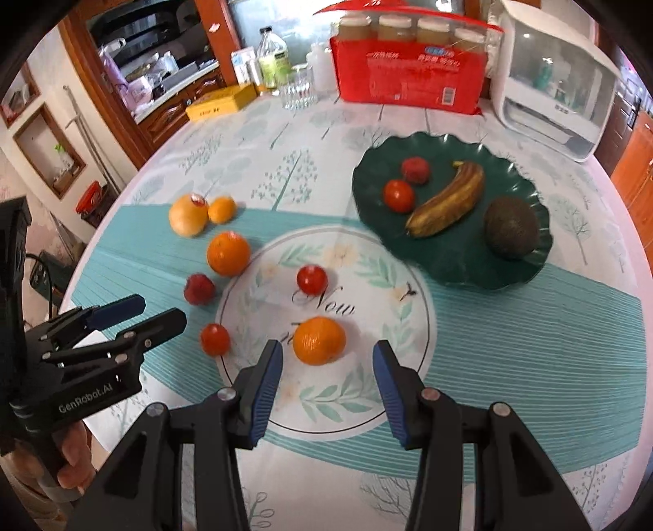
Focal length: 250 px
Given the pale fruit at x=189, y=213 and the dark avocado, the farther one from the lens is the pale fruit.
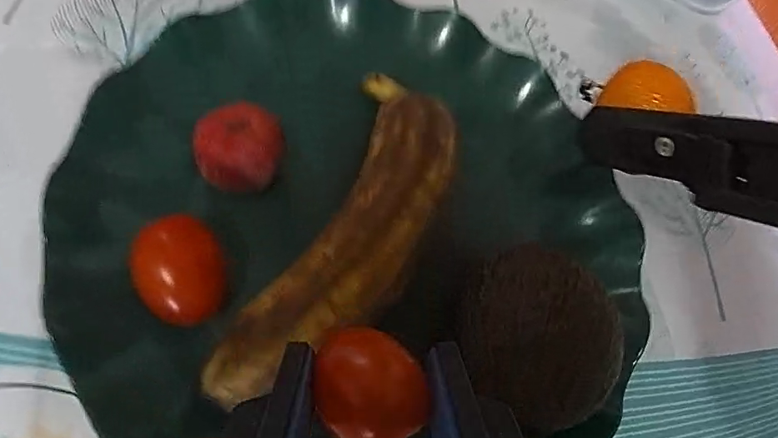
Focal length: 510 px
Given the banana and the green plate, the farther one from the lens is the green plate.
